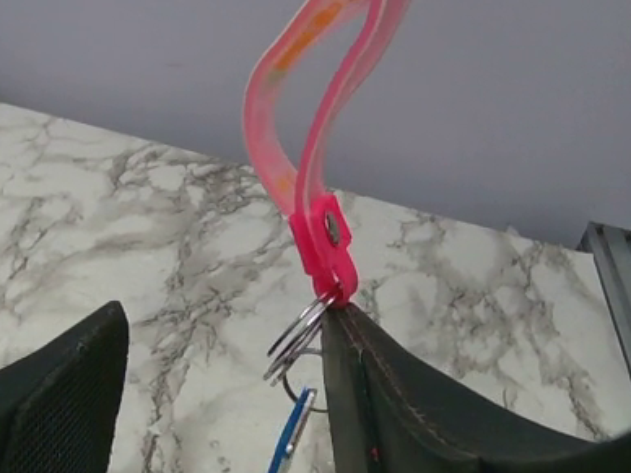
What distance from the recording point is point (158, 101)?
736mm

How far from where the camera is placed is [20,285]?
460 mm

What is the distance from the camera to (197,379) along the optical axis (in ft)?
1.36

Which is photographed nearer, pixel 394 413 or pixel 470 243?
pixel 394 413

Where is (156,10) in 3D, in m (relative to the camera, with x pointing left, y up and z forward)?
(0.174, 0.248, 0.685)

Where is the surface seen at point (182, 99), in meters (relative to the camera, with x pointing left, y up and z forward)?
(0.154, 0.158, 0.729)

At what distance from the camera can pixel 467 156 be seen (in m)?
0.69

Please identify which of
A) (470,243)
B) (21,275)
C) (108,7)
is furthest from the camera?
(108,7)

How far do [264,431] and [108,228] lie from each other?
25.1cm

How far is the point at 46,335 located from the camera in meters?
0.42

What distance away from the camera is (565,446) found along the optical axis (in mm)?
65

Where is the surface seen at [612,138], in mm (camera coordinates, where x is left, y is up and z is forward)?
(-293, 97, 660)

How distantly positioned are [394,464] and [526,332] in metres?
0.49

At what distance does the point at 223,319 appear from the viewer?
474 mm

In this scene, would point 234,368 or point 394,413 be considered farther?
point 234,368

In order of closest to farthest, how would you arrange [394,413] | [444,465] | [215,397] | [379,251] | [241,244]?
[444,465]
[394,413]
[215,397]
[241,244]
[379,251]

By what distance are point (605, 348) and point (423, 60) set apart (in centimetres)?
31.8

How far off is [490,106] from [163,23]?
0.36 meters

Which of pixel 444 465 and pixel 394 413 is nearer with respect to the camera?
pixel 444 465

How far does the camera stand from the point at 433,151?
69.7 cm

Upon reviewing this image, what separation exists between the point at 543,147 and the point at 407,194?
147mm

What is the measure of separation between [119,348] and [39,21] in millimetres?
711

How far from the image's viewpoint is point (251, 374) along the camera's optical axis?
1.414 ft
